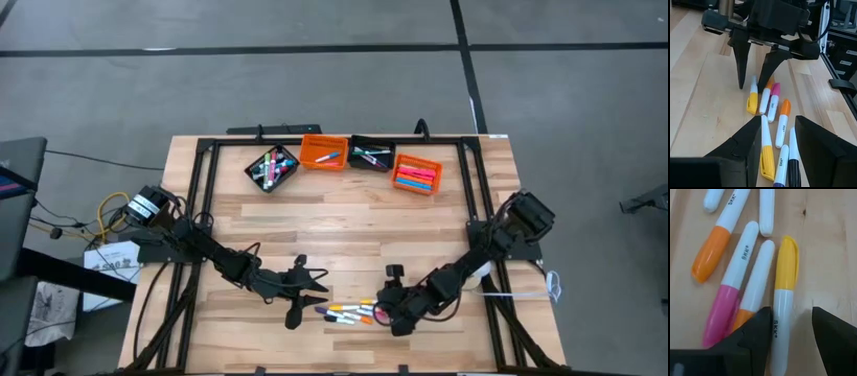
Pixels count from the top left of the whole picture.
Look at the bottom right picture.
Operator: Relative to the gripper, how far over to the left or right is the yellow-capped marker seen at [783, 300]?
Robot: 0.6 cm left
